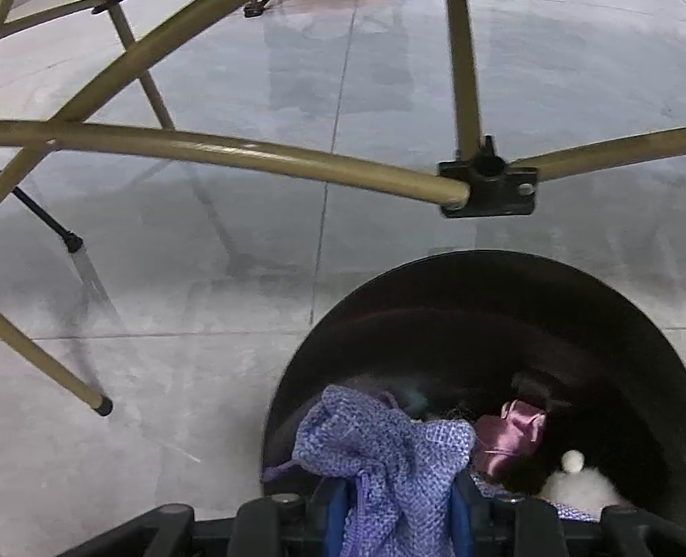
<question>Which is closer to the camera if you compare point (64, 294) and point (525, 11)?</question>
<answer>point (64, 294)</answer>
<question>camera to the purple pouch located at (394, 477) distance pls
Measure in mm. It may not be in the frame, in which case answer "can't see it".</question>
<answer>122</answer>
